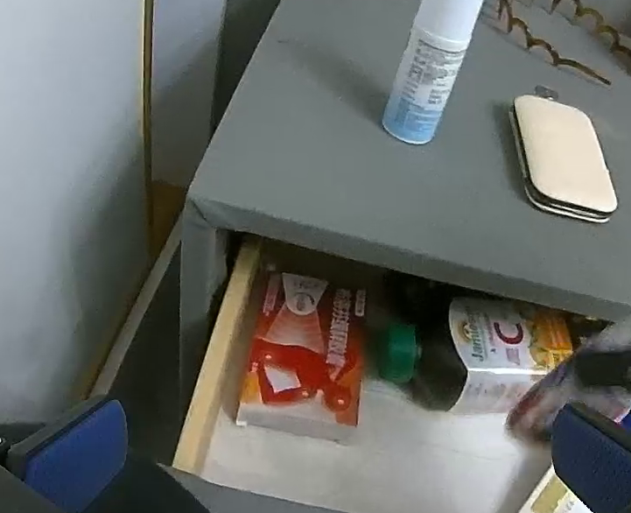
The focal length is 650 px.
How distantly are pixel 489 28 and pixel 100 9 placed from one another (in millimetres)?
340

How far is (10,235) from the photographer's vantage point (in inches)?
17.09

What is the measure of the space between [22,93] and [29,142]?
42 millimetres

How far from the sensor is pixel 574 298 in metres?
0.366

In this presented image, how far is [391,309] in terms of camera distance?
461 mm

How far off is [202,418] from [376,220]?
15.1 cm

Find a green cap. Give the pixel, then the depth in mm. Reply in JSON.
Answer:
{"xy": [397, 352], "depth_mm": 430}

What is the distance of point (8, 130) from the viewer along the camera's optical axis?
392 millimetres

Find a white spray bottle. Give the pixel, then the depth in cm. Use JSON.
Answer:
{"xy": [437, 46], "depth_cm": 37.0}

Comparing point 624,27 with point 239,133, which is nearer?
point 239,133

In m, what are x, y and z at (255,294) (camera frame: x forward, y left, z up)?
(0.443, 0.040, -0.026)

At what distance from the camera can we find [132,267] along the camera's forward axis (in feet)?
2.380

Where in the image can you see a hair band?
(555, 24)

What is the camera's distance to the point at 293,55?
0.481 meters

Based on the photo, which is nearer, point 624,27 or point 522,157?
point 522,157

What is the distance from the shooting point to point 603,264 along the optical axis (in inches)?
14.98

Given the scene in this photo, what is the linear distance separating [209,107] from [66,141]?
266mm

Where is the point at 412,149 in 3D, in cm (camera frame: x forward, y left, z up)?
(42.5, -6.3, 7.0)

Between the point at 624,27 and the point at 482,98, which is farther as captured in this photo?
the point at 624,27

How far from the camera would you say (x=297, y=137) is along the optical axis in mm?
414

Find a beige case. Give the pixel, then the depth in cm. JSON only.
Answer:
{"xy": [564, 165], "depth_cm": 41.8}

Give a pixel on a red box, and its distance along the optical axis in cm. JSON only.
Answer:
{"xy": [305, 361], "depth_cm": 42.3}
